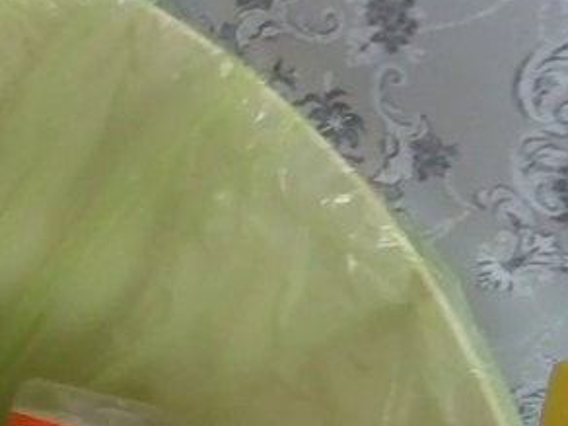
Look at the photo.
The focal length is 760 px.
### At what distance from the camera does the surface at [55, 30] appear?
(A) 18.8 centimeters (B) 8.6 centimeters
(A) 18.8 centimeters

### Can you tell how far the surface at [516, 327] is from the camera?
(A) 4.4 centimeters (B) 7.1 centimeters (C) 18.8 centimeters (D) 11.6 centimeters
(C) 18.8 centimeters

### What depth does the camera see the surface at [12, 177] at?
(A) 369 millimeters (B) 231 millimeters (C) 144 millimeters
(B) 231 millimeters

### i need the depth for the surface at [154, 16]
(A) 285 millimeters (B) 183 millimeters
(B) 183 millimeters

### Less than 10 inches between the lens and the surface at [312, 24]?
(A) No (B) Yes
(B) Yes

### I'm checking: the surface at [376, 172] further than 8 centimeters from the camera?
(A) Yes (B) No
(A) Yes

